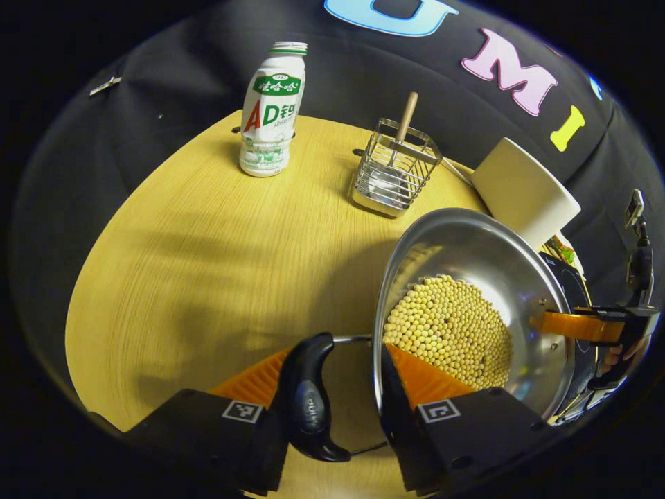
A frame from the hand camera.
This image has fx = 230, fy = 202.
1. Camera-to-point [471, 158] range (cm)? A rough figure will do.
Roughly 52 centimeters.
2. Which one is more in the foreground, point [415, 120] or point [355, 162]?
Point [355, 162].
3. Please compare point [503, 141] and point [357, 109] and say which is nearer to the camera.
Point [503, 141].
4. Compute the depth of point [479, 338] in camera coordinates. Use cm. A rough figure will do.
Roughly 18 centimeters.
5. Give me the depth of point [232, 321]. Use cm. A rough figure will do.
Roughly 14 centimeters.
